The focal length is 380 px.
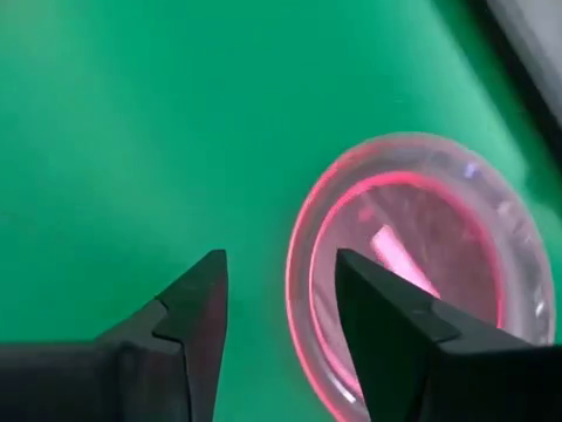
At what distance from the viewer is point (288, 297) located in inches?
7.43

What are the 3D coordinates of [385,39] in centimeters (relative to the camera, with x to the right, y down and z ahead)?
(6.6, -11.0, 24.9)

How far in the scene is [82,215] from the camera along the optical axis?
0.159 meters

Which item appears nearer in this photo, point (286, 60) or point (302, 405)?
point (302, 405)

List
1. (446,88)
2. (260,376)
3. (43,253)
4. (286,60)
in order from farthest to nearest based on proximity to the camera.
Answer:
(446,88)
(286,60)
(260,376)
(43,253)

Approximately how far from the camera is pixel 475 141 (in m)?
0.262

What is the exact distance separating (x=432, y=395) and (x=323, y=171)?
0.515 ft

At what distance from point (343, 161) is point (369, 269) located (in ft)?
0.433

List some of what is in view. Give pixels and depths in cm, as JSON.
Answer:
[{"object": "small translucent pink plate", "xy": [431, 235], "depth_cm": 23.1}]

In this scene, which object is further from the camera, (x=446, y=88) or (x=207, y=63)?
(x=446, y=88)

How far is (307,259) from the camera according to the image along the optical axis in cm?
19.7

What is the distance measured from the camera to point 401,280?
0.087 m

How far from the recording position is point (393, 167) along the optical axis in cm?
23.1

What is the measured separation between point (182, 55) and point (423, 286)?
0.598 feet

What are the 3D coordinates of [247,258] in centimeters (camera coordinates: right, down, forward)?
(-1.7, 2.3, 18.6)

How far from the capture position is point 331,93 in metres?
0.224

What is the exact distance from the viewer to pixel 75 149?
0.536 ft

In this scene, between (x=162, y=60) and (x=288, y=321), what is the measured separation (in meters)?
0.146
